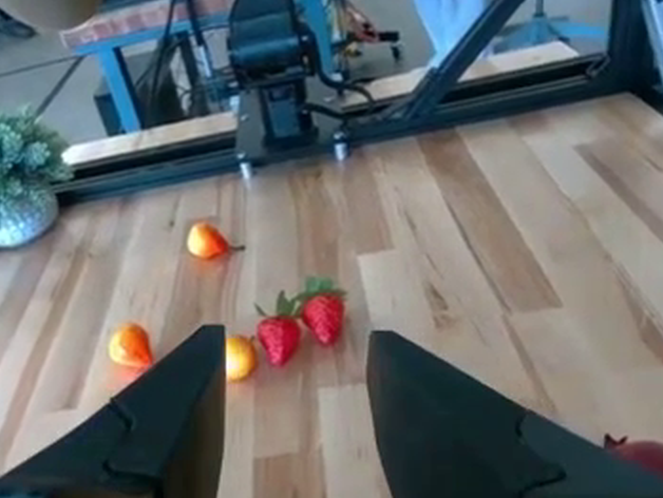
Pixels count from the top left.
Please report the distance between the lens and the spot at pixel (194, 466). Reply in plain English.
It's 0.073 meters away.
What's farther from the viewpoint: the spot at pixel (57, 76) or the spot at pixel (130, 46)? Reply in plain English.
That's the spot at pixel (57, 76).
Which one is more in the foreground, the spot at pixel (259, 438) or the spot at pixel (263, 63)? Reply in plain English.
It's the spot at pixel (259, 438).
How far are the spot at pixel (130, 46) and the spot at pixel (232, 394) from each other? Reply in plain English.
Roughly 1.642 meters in a straight line.
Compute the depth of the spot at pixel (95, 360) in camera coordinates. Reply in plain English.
Somewhere near 0.476 meters.
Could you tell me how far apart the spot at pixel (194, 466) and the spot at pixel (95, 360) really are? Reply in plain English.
It's about 0.444 meters.
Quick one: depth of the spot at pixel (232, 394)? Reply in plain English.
It's roughly 0.426 meters from the lens.
